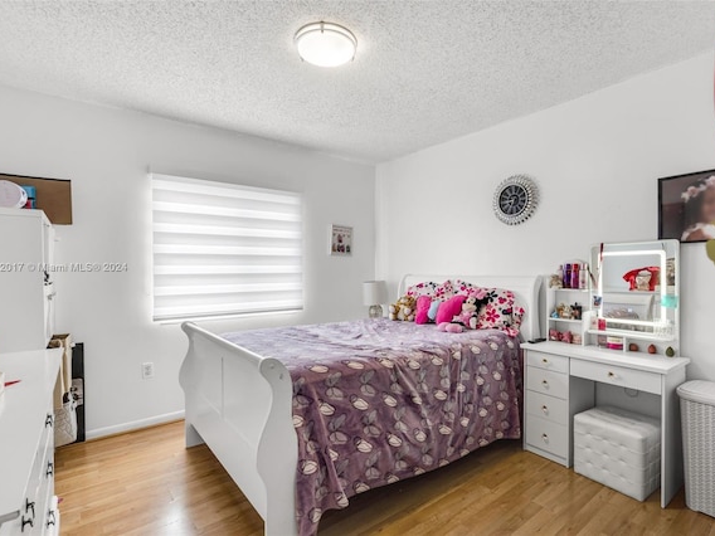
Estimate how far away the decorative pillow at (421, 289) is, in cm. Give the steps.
Opposite edges: (405, 291), (436, 288)
Physical span ~ 30.9 cm
Span in pixels = sqrt((436 - 405)**2 + (291 - 288)**2) = 31 px
Focal length ~ 390 px
Depth = focal length * physical span / span in pixels = 390 * 30.9 / 31 = 388.7 cm
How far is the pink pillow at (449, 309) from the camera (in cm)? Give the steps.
Opposite edges: (436, 324), (466, 296)
Physical span ~ 34.5 cm
Span in pixels = sqrt((466 - 436)**2 + (324 - 296)**2) = 41 px
Depth = focal length * physical span / span in pixels = 390 * 34.5 / 41 = 328.2 cm
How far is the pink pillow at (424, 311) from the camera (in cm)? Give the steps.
Opposite edges: (425, 295), (420, 324)
Physical span ~ 26.2 cm
Span in pixels = sqrt((425 - 420)**2 + (324 - 295)**2) = 29 px
Depth = focal length * physical span / span in pixels = 390 * 26.2 / 29 = 352.3 cm
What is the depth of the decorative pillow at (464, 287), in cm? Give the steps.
Opposite edges: (453, 285), (476, 288)
Physical span ~ 20.6 cm
Span in pixels = sqrt((476 - 453)**2 + (288 - 285)**2) = 23 px
Depth = focal length * physical span / span in pixels = 390 * 20.6 / 23 = 349.3 cm
